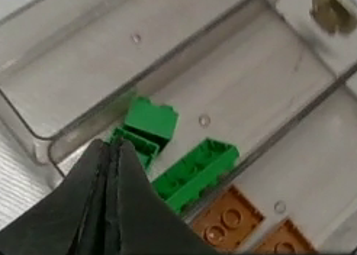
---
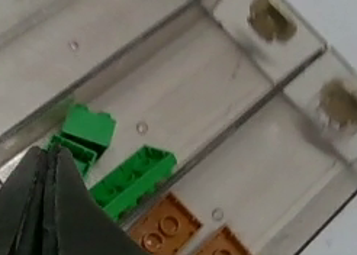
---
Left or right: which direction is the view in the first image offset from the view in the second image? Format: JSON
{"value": "left"}
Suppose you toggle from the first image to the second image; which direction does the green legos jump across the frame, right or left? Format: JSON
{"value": "left"}
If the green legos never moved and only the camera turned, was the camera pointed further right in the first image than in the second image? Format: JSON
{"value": "no"}
